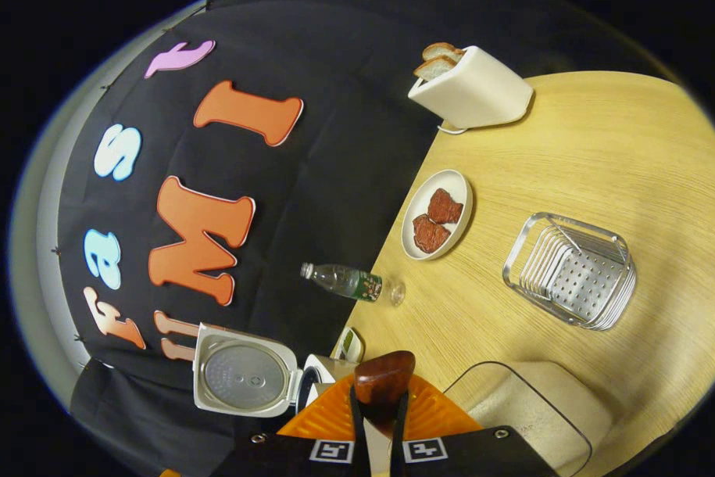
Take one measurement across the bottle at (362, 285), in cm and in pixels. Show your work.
True size: about 22.9 cm
Endpoints: (301, 269), (403, 297)
Size in the image = sqrt((403 - 301)^2 + (297 - 269)^2) = 106 px
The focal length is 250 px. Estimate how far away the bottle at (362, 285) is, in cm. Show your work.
Distance from the camera = focal length * true size / size in the image = 250 * 22.9 / 106 = 54.0 cm
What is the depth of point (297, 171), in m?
0.60
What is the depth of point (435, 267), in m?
0.48
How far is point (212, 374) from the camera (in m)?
0.40
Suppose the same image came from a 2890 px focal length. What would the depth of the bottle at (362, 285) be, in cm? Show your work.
Distance from the camera = focal length * true size / size in the image = 2890 * 22.9 / 106 = 624.3 cm
